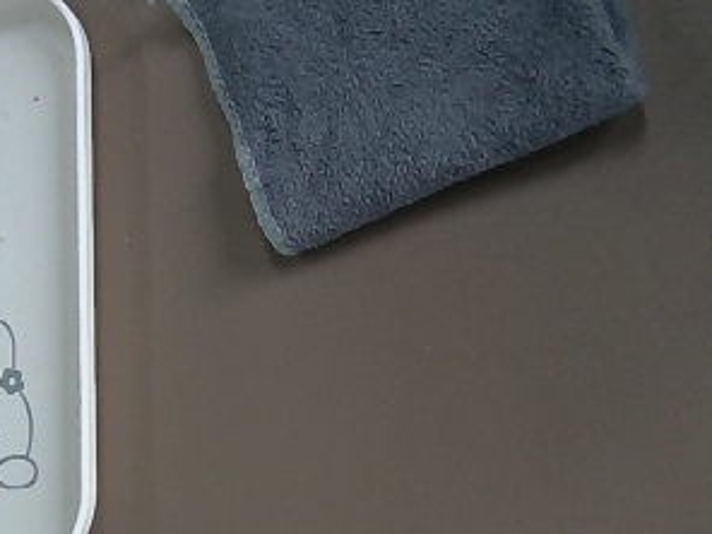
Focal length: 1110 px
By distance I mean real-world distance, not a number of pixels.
The point at x=431, y=451 to the point at x=674, y=393, how far?
7.3 cm.
Looking at this photo, what's the depth of the point at x=588, y=342?
33.1 cm.
camera to the point at x=383, y=263 distance pls
35.8 cm.
Please determine how far apart the point at x=588, y=342 and the point at x=585, y=251 are.
2.7 cm.
What depth would a depth sensor at the camera report for the point at x=674, y=393?
32.0 cm.
